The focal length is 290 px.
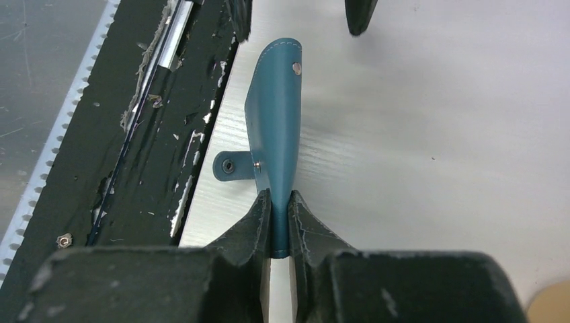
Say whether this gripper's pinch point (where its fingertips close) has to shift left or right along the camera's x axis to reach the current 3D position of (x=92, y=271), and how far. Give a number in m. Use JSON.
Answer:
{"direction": "left", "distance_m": 0.020}

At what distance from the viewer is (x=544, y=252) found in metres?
0.199

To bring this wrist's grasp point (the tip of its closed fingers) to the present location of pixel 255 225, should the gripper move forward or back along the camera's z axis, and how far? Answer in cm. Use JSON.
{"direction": "back", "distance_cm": 5.3}

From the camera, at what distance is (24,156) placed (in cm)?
23.3

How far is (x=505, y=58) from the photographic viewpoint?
0.235m

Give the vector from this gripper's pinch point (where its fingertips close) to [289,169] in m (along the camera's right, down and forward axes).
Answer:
(0.004, -0.014, -0.018)

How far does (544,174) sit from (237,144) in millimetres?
230

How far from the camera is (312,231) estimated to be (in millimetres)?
90

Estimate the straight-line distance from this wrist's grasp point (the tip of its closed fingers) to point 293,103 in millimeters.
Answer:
46

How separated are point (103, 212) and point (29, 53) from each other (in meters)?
0.163

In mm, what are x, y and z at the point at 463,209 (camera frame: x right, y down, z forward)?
(130, 34, 209)

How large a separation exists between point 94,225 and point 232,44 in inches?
7.12

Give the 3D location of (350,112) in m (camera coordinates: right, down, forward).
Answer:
(0.053, -0.040, 0.231)

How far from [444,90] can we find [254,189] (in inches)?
6.70

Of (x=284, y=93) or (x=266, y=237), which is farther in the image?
(x=284, y=93)

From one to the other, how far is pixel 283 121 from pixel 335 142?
0.099 meters

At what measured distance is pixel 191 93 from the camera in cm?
24.1

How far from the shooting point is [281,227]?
121 millimetres

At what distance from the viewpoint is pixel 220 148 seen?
229 millimetres

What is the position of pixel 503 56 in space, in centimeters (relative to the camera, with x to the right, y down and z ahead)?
(18.0, -8.7, 23.6)

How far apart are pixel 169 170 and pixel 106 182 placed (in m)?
0.049

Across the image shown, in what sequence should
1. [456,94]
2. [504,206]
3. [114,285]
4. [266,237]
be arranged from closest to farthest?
[114,285], [266,237], [504,206], [456,94]

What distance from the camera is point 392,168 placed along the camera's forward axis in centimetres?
21.9

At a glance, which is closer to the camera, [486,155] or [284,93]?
[284,93]

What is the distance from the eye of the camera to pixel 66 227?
21.6 centimetres

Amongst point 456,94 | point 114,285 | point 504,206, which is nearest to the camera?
point 114,285

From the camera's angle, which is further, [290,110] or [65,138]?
[65,138]
